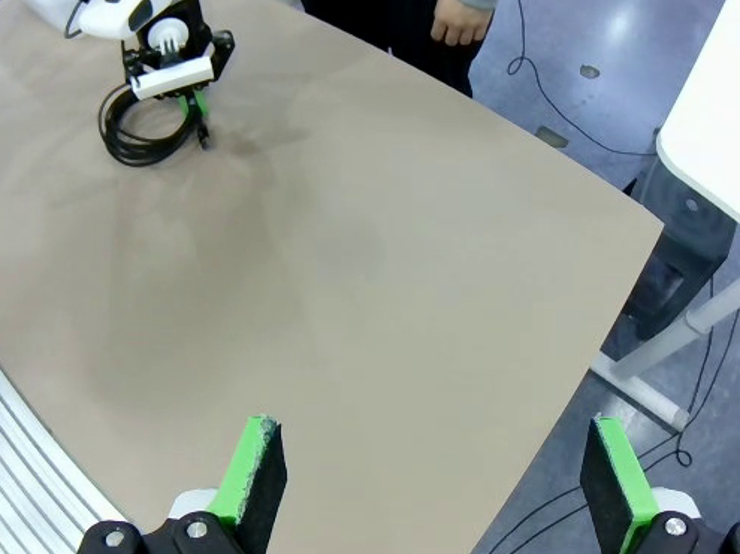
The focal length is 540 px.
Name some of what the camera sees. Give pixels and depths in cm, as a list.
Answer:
- coil [145,133]: 62.0 cm

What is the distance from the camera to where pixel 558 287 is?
0.53 metres

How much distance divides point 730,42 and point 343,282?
80.7 centimetres

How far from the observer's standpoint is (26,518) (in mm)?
432

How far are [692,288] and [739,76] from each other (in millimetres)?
661

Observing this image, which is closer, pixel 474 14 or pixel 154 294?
pixel 154 294

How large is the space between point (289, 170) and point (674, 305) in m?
1.16

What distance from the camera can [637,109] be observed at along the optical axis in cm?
180.8

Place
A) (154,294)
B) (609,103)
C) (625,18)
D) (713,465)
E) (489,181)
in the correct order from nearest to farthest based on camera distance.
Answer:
(154,294)
(489,181)
(713,465)
(609,103)
(625,18)

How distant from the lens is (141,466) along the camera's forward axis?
0.46 m

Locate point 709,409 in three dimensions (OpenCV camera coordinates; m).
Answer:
(0.993, 0.388, 1.338)

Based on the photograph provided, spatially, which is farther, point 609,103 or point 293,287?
point 609,103

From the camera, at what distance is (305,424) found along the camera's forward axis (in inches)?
18.74

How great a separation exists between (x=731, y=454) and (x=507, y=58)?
5.217 ft

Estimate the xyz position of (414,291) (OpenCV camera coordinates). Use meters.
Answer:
(0.044, 0.015, 0.531)

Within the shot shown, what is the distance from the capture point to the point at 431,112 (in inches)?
24.75

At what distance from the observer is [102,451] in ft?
1.51

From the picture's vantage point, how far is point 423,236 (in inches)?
21.92
